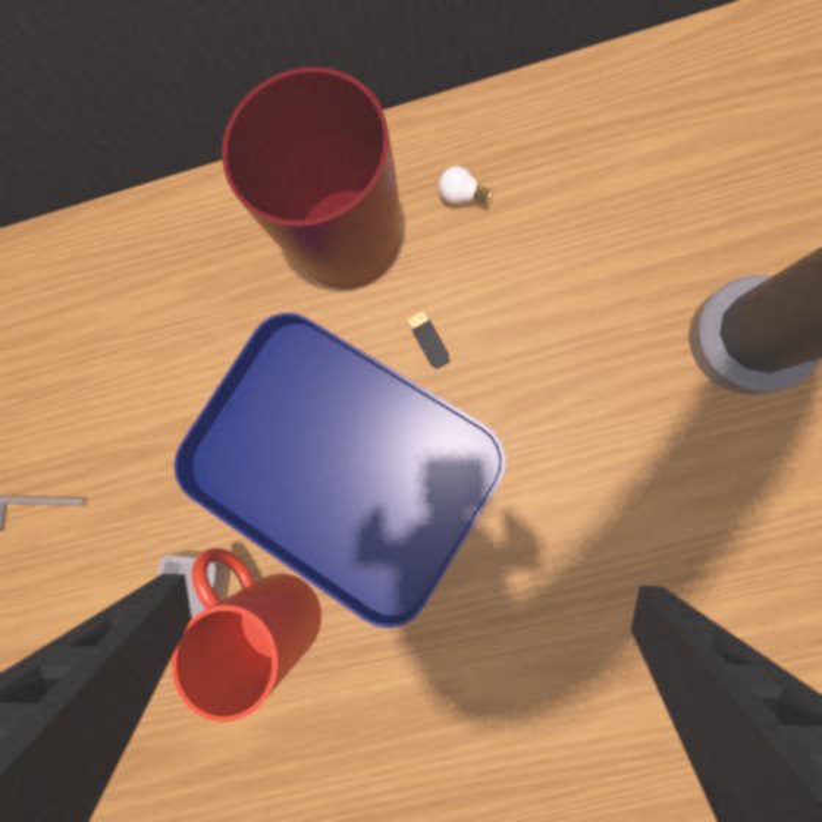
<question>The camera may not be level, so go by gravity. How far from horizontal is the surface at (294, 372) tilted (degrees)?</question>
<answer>0 deg</answer>
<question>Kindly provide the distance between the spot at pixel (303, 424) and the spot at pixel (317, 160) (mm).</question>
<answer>213 mm</answer>
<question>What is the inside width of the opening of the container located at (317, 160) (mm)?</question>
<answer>101 mm</answer>
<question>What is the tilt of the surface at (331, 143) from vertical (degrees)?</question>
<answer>4 deg</answer>
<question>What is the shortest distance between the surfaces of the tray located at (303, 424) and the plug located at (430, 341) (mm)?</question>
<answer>21 mm</answer>
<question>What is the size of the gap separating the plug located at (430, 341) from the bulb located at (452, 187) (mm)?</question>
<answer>95 mm</answer>
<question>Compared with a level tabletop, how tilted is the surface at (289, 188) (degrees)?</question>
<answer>85 deg</answer>
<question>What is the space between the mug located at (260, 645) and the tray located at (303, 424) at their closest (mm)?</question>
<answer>10 mm</answer>
